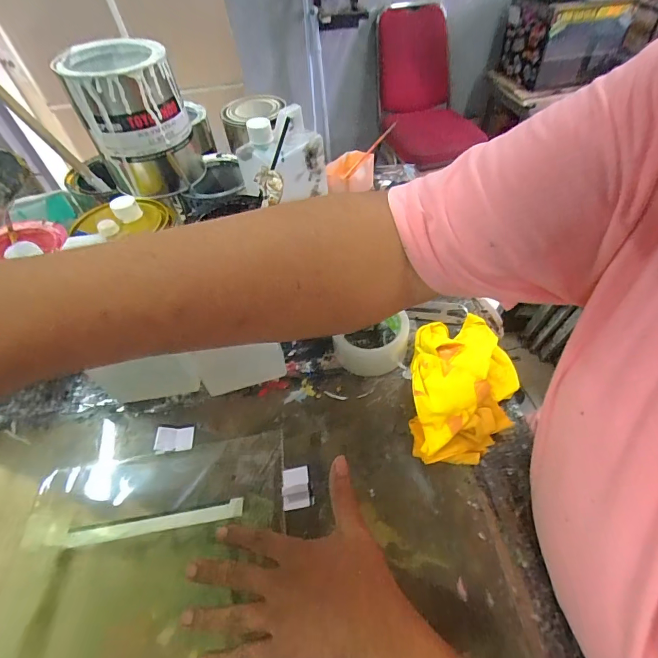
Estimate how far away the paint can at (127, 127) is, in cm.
45.4
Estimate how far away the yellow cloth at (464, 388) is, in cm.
46.3
